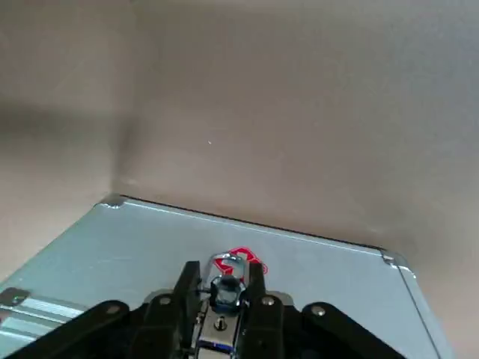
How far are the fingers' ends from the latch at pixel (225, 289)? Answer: I'd put it at 1 inch.
